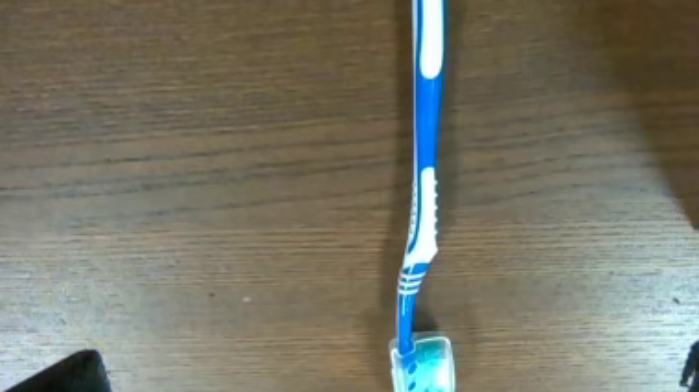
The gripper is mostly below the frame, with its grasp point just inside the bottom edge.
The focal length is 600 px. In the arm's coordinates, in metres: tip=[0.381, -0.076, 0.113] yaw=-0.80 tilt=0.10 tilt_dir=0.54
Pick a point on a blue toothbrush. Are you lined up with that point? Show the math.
Blue toothbrush: pixel (423, 350)
Where the gripper would land: (396, 142)
Gap right in the image ≈ 0.011 m
Gap up in the image ≈ -0.083 m
Image right, in the arm's axes = (cos(yaw), sin(yaw)) = (cos(-0.80), sin(-0.80)) = (0.697, -0.717)
Image up, in the arm's axes = (-sin(yaw), cos(yaw)) = (0.717, 0.697)
Move = gap right · image right + gap up · image up = 0.011 · (0.697, -0.717) + (-0.083) · (0.717, 0.697) = (-0.052, -0.066) m
Goal = tip + move = (0.381, -0.076) + (-0.052, -0.066) = (0.329, -0.142) m
Length of the move = √((-0.052)² + (-0.066)²) = 0.084 m
Lined up (within 0.02 m)? 0.084 ≥ 0.02, so no
